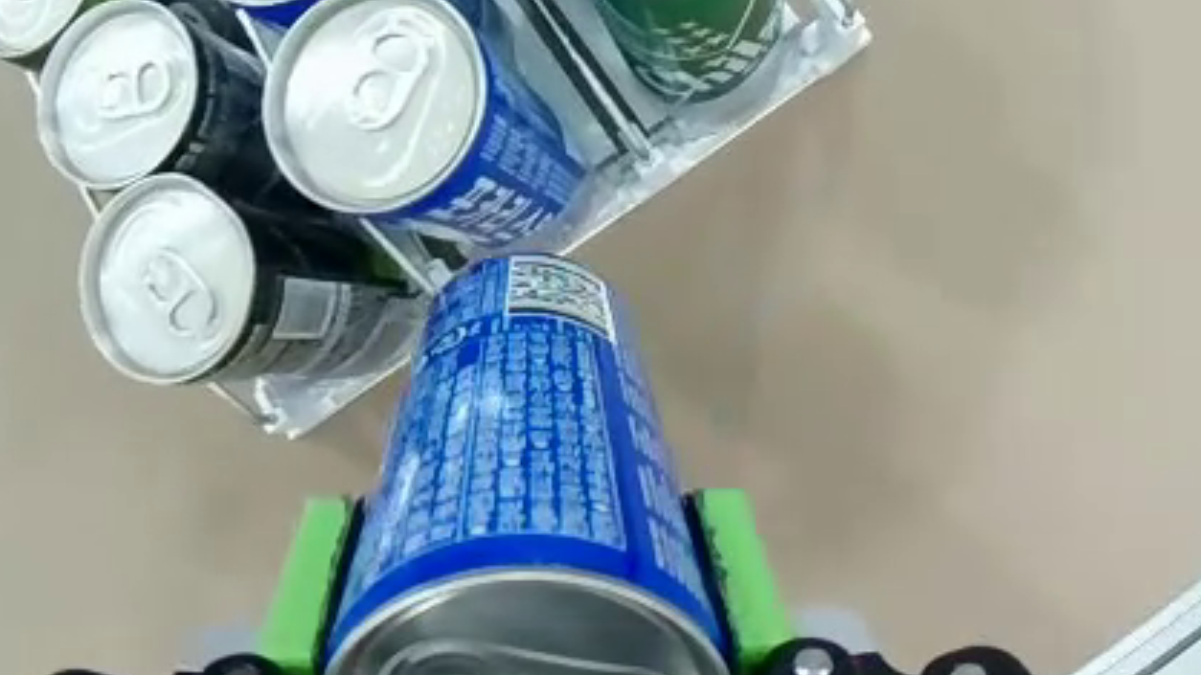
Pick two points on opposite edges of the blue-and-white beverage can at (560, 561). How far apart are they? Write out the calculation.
Real size: about 4.5 cm
Opposite edges: (351, 561), (699, 561)
Apparent size = 699 - 351 = 348 px
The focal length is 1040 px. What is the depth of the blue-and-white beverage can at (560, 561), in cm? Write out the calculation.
Depth = focal length * real size / apparent size = 1040 * 4.5 / 348 = 13.4 cm
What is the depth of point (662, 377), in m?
0.343
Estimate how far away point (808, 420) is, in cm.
33.1
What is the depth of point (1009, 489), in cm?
31.3
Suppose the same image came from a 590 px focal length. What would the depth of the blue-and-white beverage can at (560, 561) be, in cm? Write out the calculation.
Depth = focal length * real size / apparent size = 590 * 4.5 / 348 = 7.6 cm
